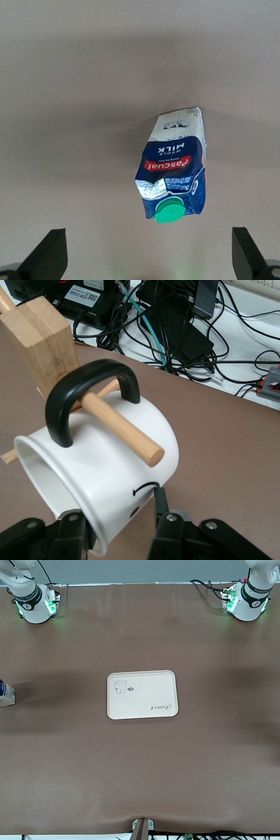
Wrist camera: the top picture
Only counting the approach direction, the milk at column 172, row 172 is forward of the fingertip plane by 0.151 m.
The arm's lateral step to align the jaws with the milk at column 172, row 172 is 0.017 m to the right.
